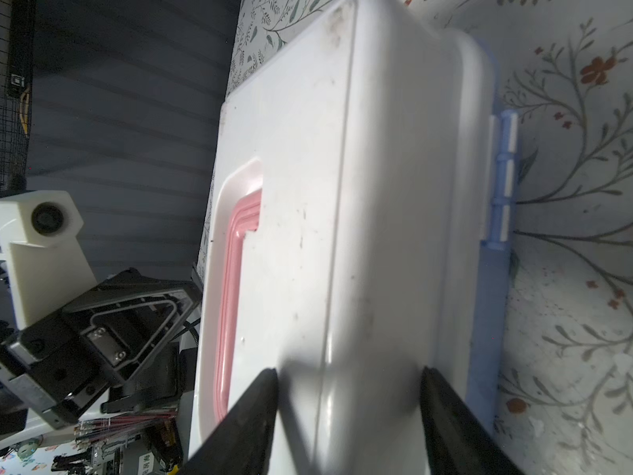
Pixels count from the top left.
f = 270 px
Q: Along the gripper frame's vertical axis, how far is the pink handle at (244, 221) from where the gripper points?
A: Up: 32 millimetres
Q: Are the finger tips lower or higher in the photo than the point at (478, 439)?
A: Higher
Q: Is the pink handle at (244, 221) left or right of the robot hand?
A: Left
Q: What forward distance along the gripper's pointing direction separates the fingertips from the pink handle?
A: Around 60 millimetres
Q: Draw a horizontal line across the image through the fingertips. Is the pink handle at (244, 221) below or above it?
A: Above
